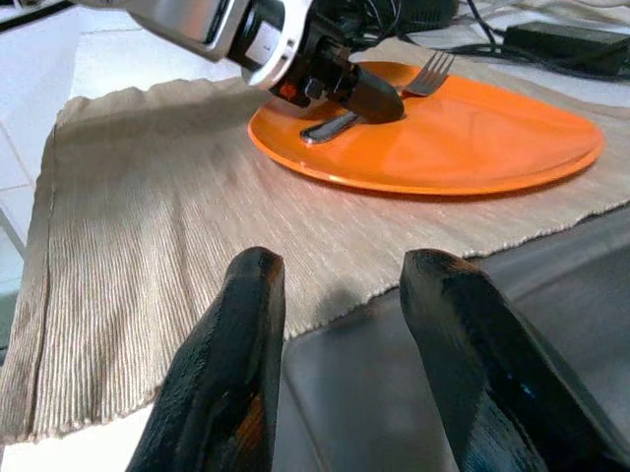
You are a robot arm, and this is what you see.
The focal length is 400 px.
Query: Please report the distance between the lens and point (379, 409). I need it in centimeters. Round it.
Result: ~13 cm
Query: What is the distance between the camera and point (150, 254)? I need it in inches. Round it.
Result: ~7 in
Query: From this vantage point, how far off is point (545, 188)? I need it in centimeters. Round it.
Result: ~22 cm
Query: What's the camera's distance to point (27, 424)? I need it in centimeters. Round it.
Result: ~12 cm
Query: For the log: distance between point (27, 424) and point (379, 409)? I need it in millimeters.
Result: ~108 mm
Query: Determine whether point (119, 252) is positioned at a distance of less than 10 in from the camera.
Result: yes
